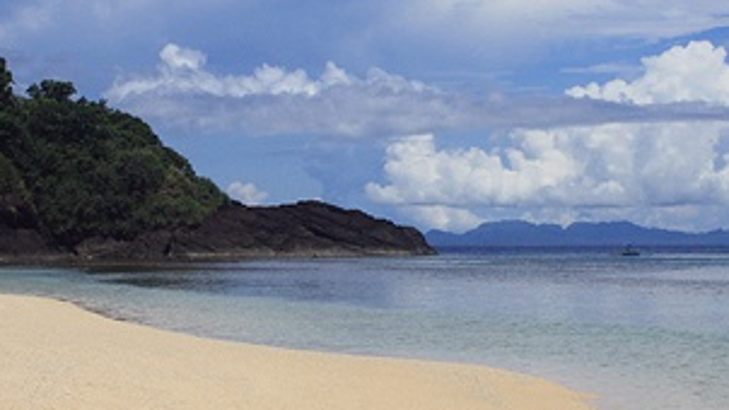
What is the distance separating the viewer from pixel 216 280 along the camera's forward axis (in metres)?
59.0

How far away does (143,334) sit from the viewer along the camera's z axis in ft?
73.7

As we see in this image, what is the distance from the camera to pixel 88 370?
1426 cm

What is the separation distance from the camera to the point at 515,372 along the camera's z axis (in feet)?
65.0

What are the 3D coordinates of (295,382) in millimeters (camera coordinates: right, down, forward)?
(-1004, 2582, 15747)

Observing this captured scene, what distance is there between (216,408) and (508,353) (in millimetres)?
12382

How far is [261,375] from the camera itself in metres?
16.1

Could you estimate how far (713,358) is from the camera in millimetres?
22724

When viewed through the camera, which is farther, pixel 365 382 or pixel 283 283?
pixel 283 283

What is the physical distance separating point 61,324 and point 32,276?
4086 centimetres

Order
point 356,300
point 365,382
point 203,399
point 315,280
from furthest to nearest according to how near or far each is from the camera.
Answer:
1. point 315,280
2. point 356,300
3. point 365,382
4. point 203,399

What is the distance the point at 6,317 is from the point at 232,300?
698 inches

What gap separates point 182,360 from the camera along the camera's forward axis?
17009 mm

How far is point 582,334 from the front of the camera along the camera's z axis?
93.2 ft

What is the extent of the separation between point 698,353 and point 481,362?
5.31 meters

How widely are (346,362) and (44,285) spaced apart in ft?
110

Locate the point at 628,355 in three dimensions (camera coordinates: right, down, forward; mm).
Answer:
(5634, 3218, 23171)

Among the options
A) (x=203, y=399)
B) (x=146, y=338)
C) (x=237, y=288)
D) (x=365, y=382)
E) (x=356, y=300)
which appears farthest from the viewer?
(x=237, y=288)

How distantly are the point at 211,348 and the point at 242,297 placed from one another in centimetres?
2256

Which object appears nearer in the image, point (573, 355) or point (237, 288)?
point (573, 355)

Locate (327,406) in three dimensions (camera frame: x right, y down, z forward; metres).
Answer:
(-0.48, 2.55, 13.69)

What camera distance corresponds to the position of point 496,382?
1793 centimetres
